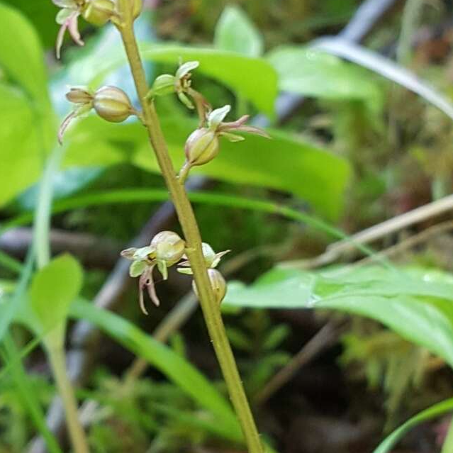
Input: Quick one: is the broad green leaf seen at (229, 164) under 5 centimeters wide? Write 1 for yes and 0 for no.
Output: 1
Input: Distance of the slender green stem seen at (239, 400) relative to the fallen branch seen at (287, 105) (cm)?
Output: 13.0 centimeters
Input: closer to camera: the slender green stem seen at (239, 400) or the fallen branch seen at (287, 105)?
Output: the slender green stem
